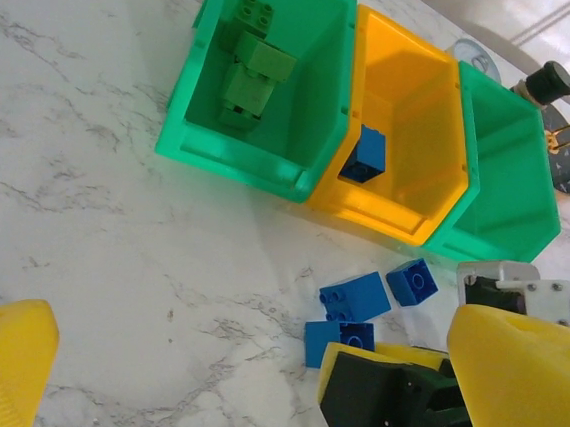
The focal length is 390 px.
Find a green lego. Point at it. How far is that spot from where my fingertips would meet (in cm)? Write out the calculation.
Where the fingertips would meet: at (252, 323), depth ≈ 9.5 cm
Green lego: at (253, 15), depth ≈ 32.8 cm
Forward = object depth - fingertip depth = 32.8 - 9.5 = 23.3 cm
Right of the fingertips ≈ 0.3 cm
Down from the fingertips ≈ -18.6 cm
Total distance = √(forward² + right² + down²) = √(23.3² + 0.3² + (-18.6)²) = 29.8 cm
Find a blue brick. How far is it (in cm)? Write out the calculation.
Location: (357, 300)
Opposite edges: (326, 309), (384, 292)
Size in the image = √((384 - 326)² + (309 - 292)²) = 60 px
True size ≈ 4.8 cm
Distance from the camera = focal length × true size / size in the image = 390 × 4.8 / 60 = 31.2 cm
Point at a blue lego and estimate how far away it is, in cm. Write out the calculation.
Location: (411, 282)
Opposite edges: (393, 293), (430, 274)
Size in the image = √((430 - 393)² + (293 - 274)²) = 42 px
True size ≈ 3.7 cm
Distance from the camera = focal length × true size / size in the image = 390 × 3.7 / 42 = 34.4 cm
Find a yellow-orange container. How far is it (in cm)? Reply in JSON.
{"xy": [406, 95], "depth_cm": 41.3}
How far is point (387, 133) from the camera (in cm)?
41.2
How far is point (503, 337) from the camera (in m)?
0.08
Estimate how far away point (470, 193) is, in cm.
32.1
